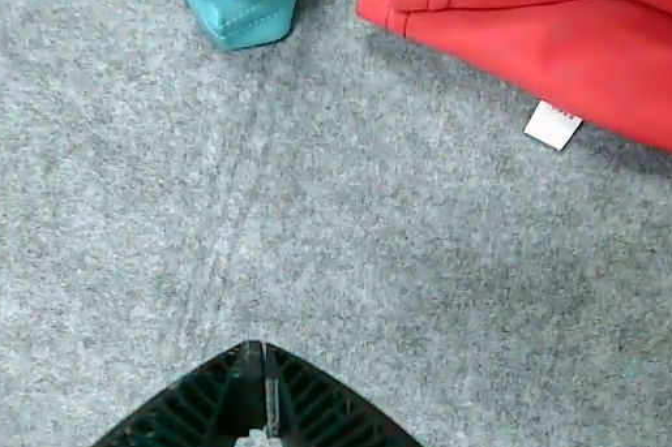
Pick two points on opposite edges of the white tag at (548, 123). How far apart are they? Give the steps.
True size ≈ 1.5 cm
Edges: (532, 116), (571, 135)
Size in the image = √((571 - 532)² + (135 - 116)²) = 43 px
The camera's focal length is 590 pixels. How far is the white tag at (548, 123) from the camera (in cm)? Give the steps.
Depth = focal length × true size / size in the image = 590 × 1.5 / 43 = 20.6 cm
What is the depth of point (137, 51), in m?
0.214
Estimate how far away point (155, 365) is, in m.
0.215
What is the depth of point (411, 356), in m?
0.207
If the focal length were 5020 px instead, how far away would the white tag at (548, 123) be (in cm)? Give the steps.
Depth = focal length × true size / size in the image = 5020 × 1.5 / 43 = 175.1 cm
